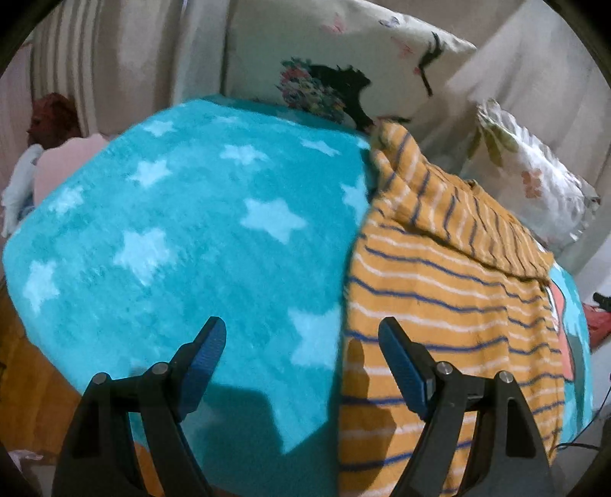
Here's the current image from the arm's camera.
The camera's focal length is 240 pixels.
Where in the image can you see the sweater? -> [439, 306]
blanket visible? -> yes
